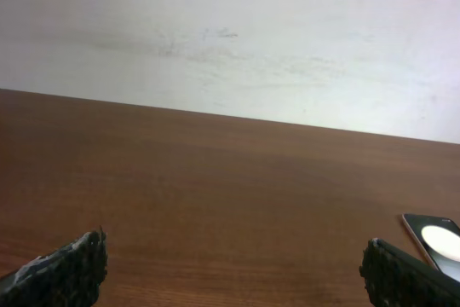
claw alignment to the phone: right 25.6 centimeters, down 18.1 centimeters
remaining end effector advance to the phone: 17.0 centimeters
